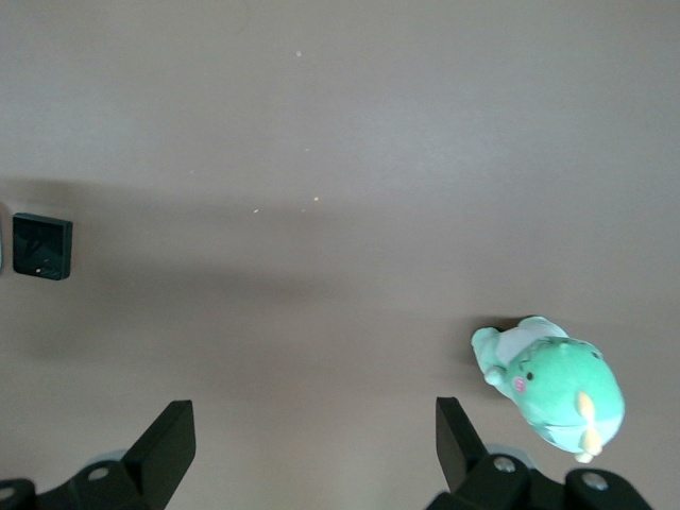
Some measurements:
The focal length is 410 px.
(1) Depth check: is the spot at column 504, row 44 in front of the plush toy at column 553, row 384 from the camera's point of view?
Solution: no
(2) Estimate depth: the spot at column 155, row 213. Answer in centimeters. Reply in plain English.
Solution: From where the picture was taken, the spot at column 155, row 213 is about 55.2 centimeters away.
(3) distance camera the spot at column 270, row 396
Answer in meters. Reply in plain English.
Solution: From the viewpoint of this photo, the spot at column 270, row 396 is 0.597 meters away.
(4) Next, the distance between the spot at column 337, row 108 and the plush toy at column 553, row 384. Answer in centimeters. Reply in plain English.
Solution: distance from the spot at column 337, row 108 to the plush toy at column 553, row 384 is roughly 39.1 centimeters
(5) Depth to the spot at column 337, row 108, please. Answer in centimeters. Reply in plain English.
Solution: The distance from the camera to the spot at column 337, row 108 is 51.3 centimeters.
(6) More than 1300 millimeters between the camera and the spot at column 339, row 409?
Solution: no
